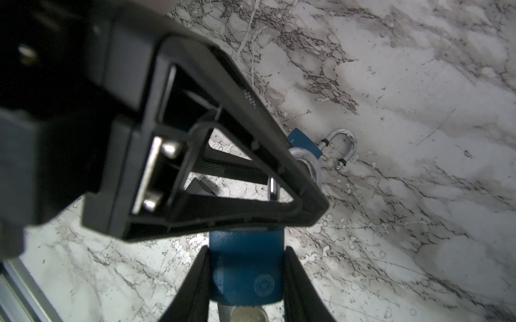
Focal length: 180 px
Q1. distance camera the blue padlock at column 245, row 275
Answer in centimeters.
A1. 8 cm

